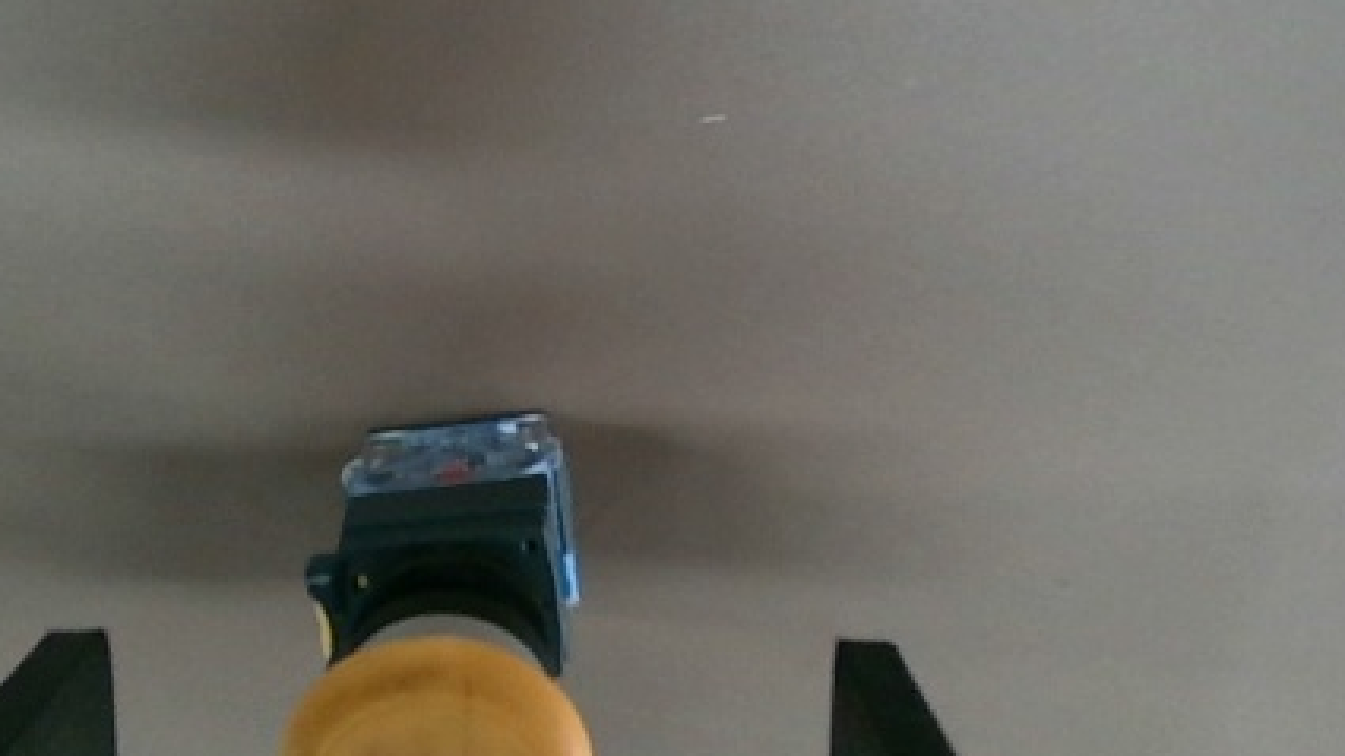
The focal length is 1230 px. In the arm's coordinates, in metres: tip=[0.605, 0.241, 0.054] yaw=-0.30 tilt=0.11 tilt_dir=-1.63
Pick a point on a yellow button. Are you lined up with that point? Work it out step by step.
Yellow button: pixel (435, 751)
Where the gripper would land: (484, 671)
Offset right in the picture ≈ -0.005 m
Offset up in the picture ≈ 0.003 m
Picture right, in the arm's axes = (cos(yaw), sin(yaw)) = (cos(-0.30), sin(-0.30)) = (0.955, -0.296)
Picture up, in the arm's axes = (-sin(yaw), cos(yaw)) = (0.296, 0.955)
Move = offset right * picture right + offset up * picture up = -0.005 * (0.955, -0.296) + 0.003 * (0.296, 0.955) = (-0.004, 0.004) m
New position = tip + move = (0.605, 0.241) + (-0.004, 0.004) = (0.601, 0.245) m
Distance to move = sqrt((-0.004)^2 + 0.004^2) = 0.006 m
Lined up (within 0.02 m)? 0.006 < 0.02, so yes
